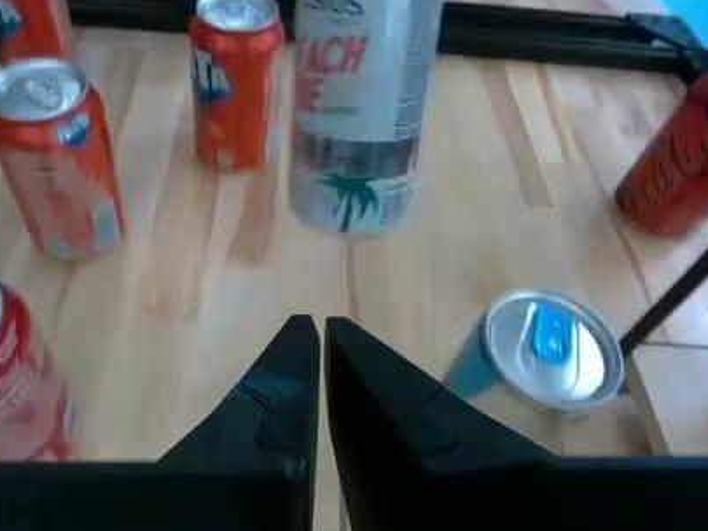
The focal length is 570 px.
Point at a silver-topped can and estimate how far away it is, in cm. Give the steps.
Pixel: (539, 348)
Endpoints: (467, 339), (621, 360)
Span in pixels = √((621 - 467)² + (360 - 339)²) = 155 px
Real span ≈ 5.6 cm
Distance from the camera = focal length × real span / span in pixels = 570 × 5.6 / 155 = 20.6 cm
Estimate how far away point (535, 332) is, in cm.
21.5
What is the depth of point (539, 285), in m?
0.397
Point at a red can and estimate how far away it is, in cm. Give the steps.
Pixel: (236, 34)
Endpoints: (193, 80), (279, 76)
Span in pixels = √((279 - 193)² + (80 - 76)²) = 86 px
Real span ≈ 6.0 cm
Distance from the camera = focal length × real span / span in pixels = 570 × 6.0 / 86 = 39.8 cm
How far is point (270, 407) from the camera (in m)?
0.069
